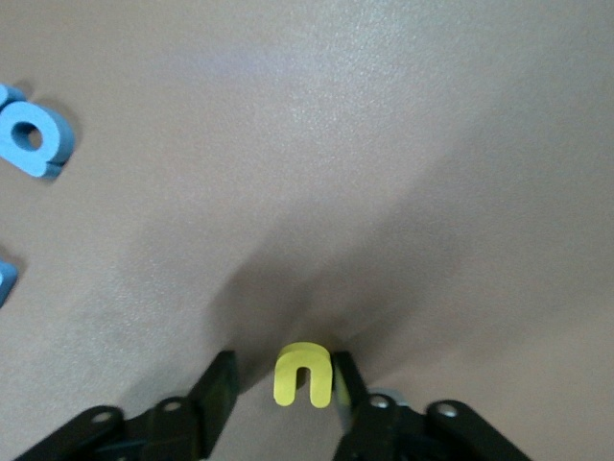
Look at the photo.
Report the depth value at the point at <135, 403>.
Answer:
approximately 15.6 centimetres
Report the depth value at the yellow n-shaped letter at <304, 359>.
Answer:
approximately 14.4 centimetres
Report the depth value at the point at <492, 228>.
Answer:
approximately 14.5 centimetres
Report the depth value at the point at <507, 257>.
Answer:
approximately 14.6 centimetres
Report the depth value at the point at <166, 82>.
Answer:
approximately 13.9 centimetres
Report the depth value at the point at <61, 189>.
Answer:
approximately 14.5 centimetres
Find the distance between the point at <507, 351> and the camera.
Answer:
approximately 15.1 centimetres
